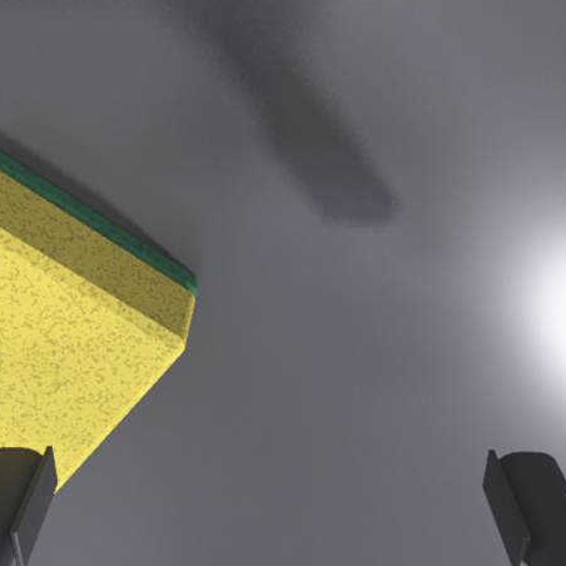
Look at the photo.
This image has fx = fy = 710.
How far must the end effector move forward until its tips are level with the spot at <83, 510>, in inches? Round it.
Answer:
I'd say 2 in.
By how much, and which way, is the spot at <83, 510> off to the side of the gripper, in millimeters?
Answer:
Around 57 mm to the left.
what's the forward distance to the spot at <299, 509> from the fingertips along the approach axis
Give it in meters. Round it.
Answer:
Looks like 0.05 m.
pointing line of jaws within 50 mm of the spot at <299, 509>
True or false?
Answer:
False
